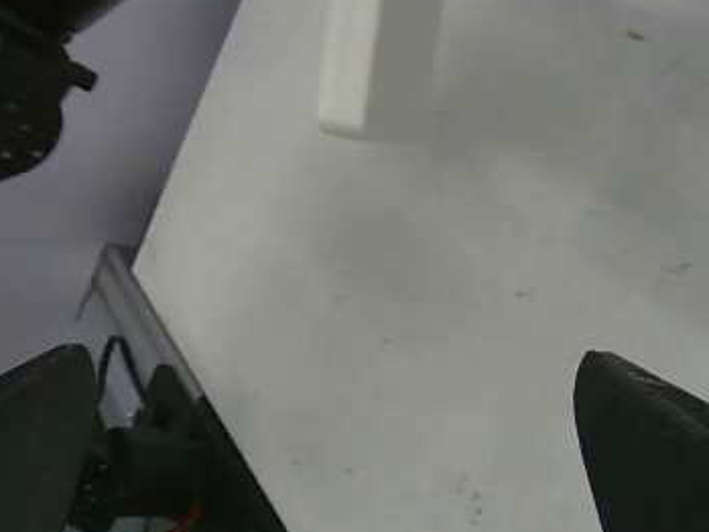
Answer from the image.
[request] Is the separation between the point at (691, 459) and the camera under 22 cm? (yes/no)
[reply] Yes.
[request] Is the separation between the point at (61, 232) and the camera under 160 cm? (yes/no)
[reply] Yes.
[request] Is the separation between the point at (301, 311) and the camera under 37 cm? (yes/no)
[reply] No.
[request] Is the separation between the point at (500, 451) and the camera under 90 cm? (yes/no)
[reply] Yes.
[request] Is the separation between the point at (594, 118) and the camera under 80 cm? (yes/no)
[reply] Yes.
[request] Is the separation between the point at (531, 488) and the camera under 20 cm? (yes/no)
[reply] No.
